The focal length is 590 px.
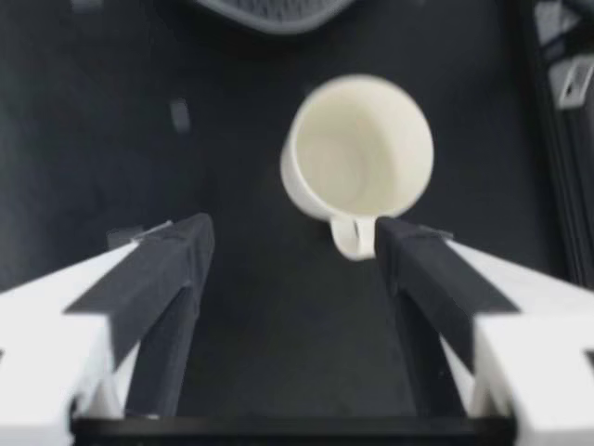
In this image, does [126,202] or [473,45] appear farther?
[473,45]

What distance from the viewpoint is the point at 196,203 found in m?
0.38

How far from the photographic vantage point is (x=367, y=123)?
0.38 meters

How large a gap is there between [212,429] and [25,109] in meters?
0.36

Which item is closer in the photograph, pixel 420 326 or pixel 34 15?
pixel 420 326

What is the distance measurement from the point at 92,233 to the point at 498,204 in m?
0.28

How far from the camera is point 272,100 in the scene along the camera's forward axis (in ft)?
1.30

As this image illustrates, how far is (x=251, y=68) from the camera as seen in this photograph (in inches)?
15.59

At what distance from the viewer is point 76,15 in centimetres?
37.5

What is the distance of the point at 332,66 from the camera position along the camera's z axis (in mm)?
407

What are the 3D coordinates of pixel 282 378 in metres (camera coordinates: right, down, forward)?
(-0.008, 0.097, 0.391)

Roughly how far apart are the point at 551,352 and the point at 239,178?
1.109 ft

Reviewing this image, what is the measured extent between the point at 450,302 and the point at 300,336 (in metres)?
0.32

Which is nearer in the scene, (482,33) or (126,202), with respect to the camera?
(126,202)

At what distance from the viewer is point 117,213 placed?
373mm

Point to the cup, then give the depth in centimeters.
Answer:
(357,153), 40.3 centimeters

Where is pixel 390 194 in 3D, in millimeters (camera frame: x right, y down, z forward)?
(60, -23, 370)

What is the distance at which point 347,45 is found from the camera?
0.41 metres
